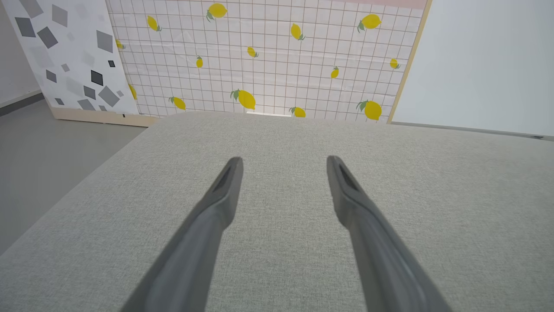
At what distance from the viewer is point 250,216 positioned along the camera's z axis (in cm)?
24.3

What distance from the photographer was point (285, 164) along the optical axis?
322mm

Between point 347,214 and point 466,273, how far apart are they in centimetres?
22.2

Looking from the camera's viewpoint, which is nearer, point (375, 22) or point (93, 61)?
point (375, 22)

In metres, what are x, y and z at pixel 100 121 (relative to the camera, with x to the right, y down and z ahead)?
(-0.965, -0.147, 1.125)

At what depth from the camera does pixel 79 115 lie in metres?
1.115

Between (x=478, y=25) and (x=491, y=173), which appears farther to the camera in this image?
(x=478, y=25)

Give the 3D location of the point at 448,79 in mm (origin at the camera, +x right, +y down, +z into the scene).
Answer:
(801, -321, 957)

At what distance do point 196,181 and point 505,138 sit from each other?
2.159ft

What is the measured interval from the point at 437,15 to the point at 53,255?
1244 mm

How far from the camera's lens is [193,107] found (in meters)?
1.021

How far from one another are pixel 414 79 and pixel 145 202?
3.739 feet

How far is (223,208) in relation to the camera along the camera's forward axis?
0.260 feet

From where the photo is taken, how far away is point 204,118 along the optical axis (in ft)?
1.541

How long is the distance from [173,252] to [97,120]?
143.0cm

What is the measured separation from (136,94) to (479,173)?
1250 mm

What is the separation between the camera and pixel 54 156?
0.920 meters

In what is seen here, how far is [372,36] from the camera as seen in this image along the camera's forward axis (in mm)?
807

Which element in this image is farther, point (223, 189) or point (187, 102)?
point (187, 102)

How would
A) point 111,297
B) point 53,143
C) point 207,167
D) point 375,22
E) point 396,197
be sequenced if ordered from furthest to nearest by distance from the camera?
point 53,143 → point 375,22 → point 207,167 → point 396,197 → point 111,297

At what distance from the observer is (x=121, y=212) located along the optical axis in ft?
0.809

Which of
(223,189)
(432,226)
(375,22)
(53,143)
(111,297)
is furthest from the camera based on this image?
(53,143)

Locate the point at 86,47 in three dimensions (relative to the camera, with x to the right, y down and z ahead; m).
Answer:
(-0.847, -0.450, 0.900)
